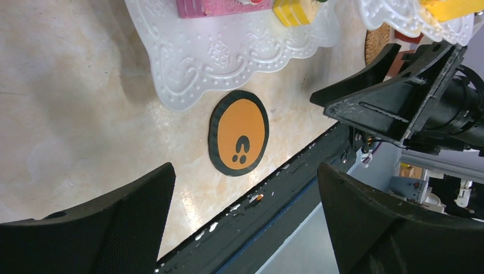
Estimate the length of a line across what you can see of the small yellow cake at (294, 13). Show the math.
Real span ≈ 3.9 cm
Edge pixels: (275, 13), (317, 13)
Span in the image = 317 − 275 = 42 px
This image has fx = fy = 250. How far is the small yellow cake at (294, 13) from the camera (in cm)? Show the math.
Distance from the camera = focal length × real span / span in the image = 250 × 3.9 / 42 = 23.2 cm
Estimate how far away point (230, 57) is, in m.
0.207
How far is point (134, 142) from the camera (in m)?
0.176
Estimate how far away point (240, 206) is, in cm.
27.6
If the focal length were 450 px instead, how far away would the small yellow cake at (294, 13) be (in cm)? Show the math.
Distance from the camera = focal length × real span / span in the image = 450 × 3.9 / 42 = 41.8 cm
